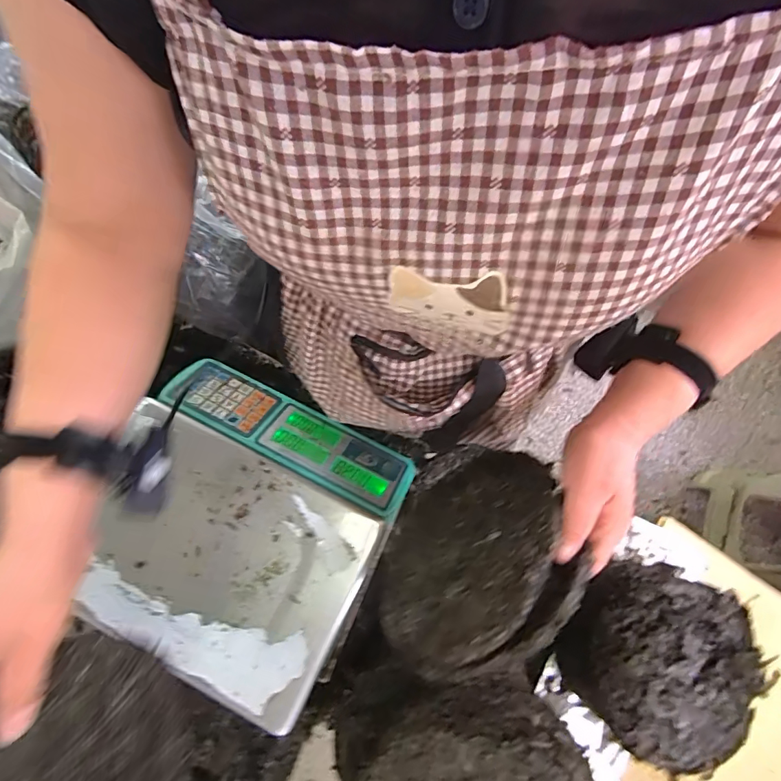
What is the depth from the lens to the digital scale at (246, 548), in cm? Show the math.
Edges: (317, 413), (182, 680)
Physical size across the view ≈ 35.1 cm
Size in pixels = √((317 - 182)² + (680 - 413)²) = 299 px
Focal length ≈ 450 px
Distance = focal length × physical size / size in pixels = 450 × 35.1 / 299 = 52.8 cm
